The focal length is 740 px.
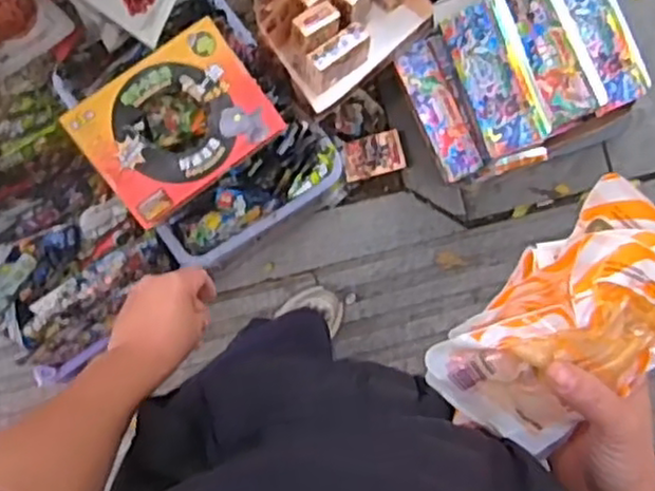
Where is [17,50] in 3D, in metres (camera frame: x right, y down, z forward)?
(-0.428, -0.275, 1.077)

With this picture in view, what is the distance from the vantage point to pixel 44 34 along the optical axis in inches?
42.70

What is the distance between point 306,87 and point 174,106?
0.26 m

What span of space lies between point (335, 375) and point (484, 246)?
0.94 meters

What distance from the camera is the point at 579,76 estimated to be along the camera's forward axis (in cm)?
123.7

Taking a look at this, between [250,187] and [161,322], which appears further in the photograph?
[250,187]

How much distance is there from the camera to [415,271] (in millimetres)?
1410

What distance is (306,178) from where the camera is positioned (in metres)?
1.23

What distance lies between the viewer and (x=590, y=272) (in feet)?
1.22

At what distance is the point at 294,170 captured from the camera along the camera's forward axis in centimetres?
122.4

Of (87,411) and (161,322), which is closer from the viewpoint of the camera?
(87,411)

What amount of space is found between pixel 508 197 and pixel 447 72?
0.29m

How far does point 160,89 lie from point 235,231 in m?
0.26

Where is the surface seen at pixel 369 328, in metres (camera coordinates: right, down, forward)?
(0.083, 0.156, 1.409)

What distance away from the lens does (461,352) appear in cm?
41.8

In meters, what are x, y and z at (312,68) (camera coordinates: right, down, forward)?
(-0.022, -0.296, 1.235)

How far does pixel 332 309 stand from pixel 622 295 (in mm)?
986

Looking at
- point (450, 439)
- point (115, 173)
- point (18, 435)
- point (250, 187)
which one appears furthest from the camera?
point (250, 187)

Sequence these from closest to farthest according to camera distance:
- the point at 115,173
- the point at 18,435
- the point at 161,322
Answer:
the point at 18,435
the point at 161,322
the point at 115,173

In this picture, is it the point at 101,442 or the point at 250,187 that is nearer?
the point at 101,442

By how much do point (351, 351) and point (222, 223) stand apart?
1.258 ft

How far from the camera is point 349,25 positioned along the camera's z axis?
1.23 m

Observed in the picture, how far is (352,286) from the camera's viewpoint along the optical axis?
1.42m
